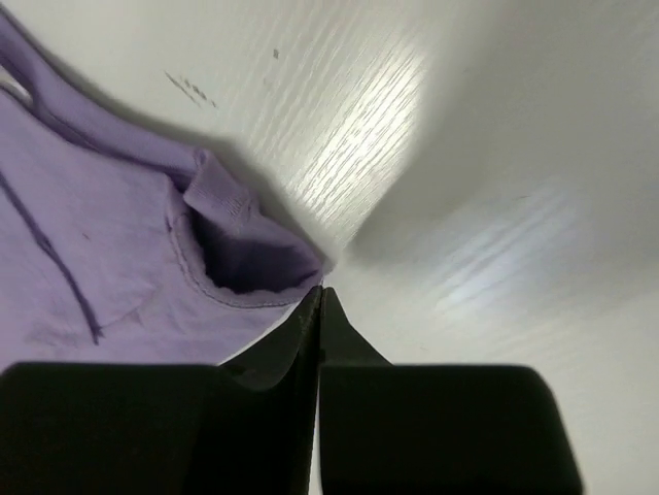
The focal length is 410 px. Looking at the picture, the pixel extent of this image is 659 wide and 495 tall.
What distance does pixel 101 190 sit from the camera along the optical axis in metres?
0.176

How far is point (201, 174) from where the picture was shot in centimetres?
14.8

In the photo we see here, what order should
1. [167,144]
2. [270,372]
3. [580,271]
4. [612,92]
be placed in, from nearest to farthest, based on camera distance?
[270,372] < [612,92] < [580,271] < [167,144]

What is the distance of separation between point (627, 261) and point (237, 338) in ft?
0.538

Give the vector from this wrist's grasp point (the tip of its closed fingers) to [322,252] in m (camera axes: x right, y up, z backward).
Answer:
(0.000, 0.016, -0.012)

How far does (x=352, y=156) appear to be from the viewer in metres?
0.134

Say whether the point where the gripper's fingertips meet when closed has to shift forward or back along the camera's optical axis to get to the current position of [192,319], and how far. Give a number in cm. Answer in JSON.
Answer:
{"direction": "forward", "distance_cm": 4.7}

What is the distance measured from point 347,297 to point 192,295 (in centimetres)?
7.1

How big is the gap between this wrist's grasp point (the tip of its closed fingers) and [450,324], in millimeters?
52

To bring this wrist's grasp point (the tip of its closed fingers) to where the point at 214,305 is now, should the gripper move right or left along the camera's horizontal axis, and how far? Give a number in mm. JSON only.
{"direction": "left", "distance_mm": 50}

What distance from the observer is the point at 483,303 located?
0.149 m

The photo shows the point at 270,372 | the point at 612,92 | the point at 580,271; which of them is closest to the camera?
the point at 270,372

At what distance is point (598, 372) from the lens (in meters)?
0.148

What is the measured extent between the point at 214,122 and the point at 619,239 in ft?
0.453

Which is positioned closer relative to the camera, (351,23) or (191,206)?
(351,23)

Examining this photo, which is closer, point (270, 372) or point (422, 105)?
point (270, 372)

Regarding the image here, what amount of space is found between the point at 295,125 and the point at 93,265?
0.146m

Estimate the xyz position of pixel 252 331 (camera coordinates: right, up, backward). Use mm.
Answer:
(-41, -41, -192)

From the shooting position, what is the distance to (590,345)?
0.468 feet

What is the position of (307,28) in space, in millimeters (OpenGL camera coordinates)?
(-9, 63, -117)

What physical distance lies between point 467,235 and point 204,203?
3.77 inches

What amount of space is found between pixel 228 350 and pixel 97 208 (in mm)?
92

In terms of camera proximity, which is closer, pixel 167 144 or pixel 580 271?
pixel 580 271

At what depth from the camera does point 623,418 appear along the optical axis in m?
0.155

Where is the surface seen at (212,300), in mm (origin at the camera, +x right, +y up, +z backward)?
(-54, -24, -172)

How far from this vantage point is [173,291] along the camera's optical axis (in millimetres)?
189

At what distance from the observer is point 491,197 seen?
126mm
